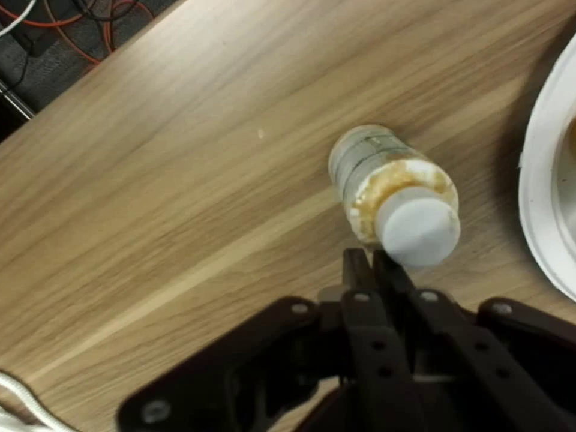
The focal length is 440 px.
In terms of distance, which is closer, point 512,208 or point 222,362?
point 222,362

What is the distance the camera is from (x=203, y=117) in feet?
0.767

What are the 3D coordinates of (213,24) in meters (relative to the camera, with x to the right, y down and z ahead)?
(-0.036, -0.093, 0.215)

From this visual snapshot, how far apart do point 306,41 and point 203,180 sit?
0.303 ft

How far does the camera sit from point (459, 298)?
270 mm

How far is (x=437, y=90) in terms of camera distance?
22.1 centimetres

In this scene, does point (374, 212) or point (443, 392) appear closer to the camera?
point (443, 392)

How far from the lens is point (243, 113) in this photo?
232mm

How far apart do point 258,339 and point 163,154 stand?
16.3cm

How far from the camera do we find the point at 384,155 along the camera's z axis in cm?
16.6

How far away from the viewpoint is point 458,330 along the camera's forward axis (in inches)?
4.07

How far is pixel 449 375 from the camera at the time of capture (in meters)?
0.099

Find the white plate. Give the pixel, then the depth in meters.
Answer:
(537, 198), 0.222 meters

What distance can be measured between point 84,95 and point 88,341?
16.5cm

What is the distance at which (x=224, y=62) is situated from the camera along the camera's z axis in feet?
0.729

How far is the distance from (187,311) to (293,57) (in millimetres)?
170

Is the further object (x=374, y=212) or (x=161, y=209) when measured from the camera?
(x=161, y=209)

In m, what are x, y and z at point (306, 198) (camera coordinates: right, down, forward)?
(0.011, -0.010, 0.249)
